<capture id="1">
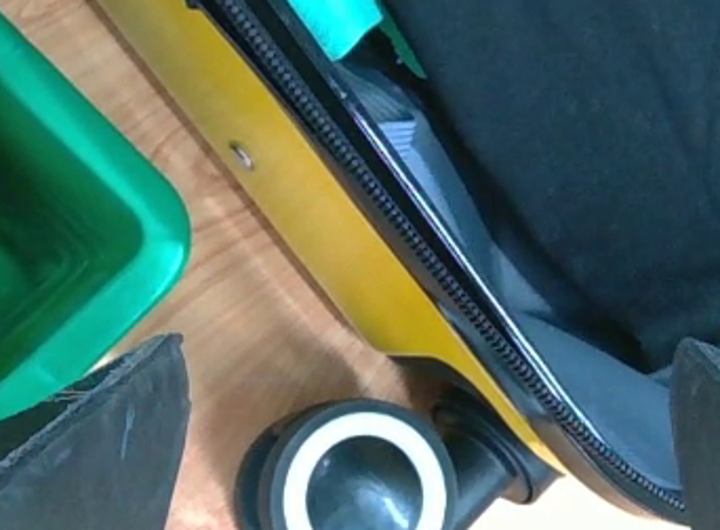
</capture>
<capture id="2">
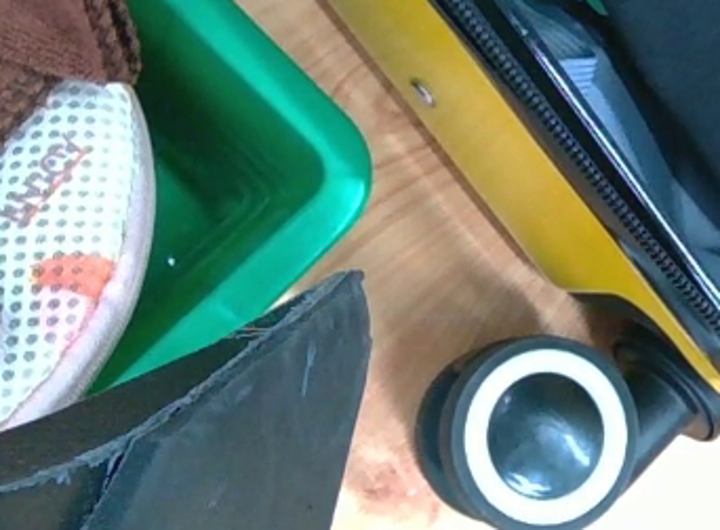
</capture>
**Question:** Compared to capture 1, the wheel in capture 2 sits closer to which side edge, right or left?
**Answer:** right

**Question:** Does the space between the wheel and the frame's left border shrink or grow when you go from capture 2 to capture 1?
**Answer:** shrink

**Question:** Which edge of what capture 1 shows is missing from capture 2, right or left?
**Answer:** right

